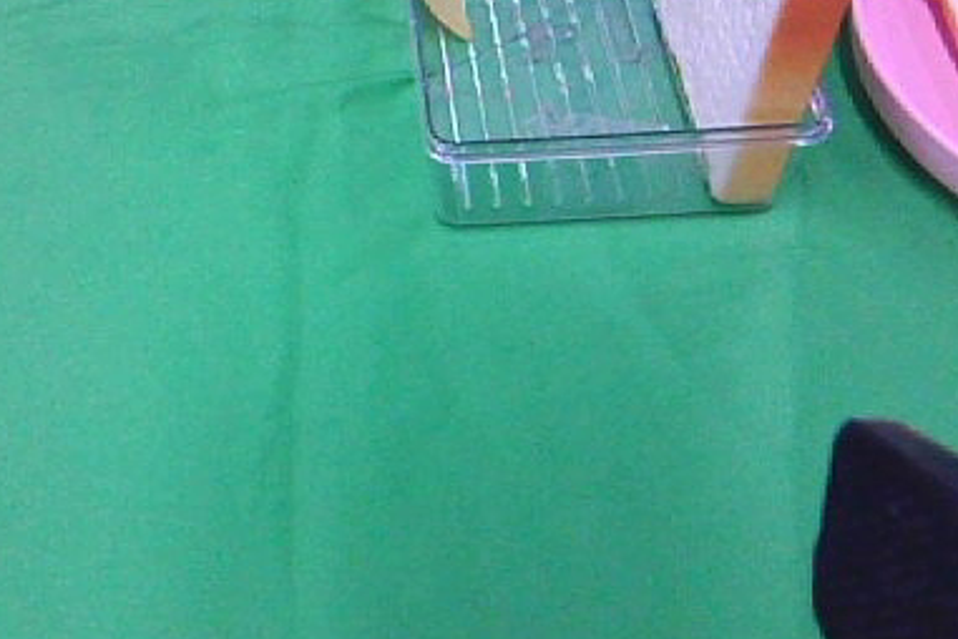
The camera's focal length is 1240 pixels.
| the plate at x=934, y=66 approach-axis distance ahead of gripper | 36.3 cm |
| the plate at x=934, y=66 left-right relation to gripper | right |
